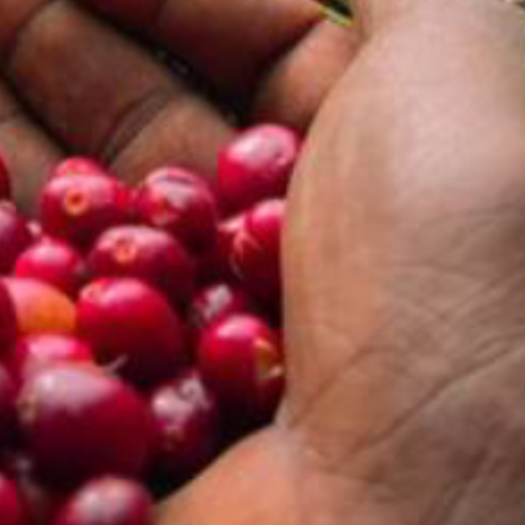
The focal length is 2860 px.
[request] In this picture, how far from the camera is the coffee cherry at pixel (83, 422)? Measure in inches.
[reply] 13.9 inches
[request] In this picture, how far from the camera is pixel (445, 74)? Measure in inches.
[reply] 14.4 inches
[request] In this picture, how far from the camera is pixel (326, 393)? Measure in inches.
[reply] 13.9 inches
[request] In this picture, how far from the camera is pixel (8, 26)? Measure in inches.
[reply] 17.5 inches
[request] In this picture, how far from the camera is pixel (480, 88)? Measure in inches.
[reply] 14.3 inches
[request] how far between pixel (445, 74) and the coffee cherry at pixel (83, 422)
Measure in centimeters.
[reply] 6.5 centimeters
